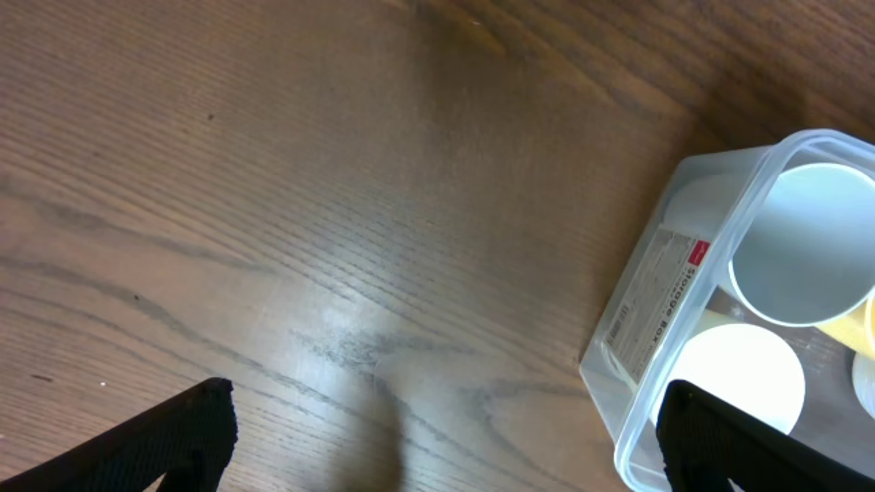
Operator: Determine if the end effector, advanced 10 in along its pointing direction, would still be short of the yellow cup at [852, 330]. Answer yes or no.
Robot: No
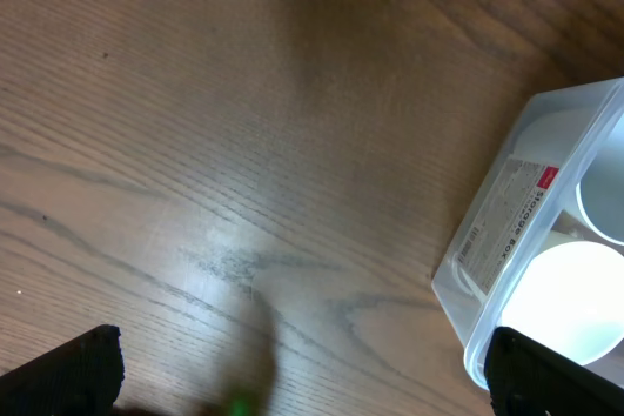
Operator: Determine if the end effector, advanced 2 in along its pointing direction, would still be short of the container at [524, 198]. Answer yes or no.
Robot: Yes
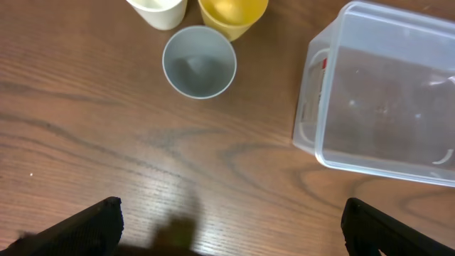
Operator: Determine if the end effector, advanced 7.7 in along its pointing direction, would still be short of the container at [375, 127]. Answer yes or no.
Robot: Yes
